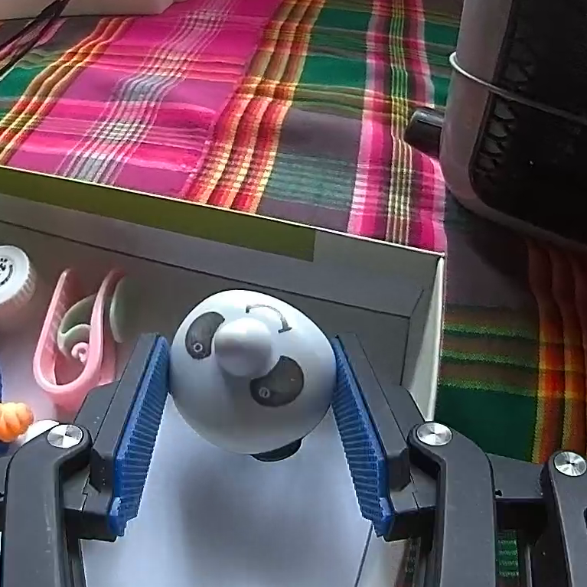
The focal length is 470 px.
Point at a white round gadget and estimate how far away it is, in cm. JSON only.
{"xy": [252, 368], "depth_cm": 10.5}
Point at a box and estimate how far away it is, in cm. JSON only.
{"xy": [248, 585], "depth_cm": 9.8}
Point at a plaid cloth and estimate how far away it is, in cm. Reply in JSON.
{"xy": [269, 95], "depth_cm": 23.9}
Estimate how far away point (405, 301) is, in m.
0.141
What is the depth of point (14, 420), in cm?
11.8
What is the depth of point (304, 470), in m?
0.119
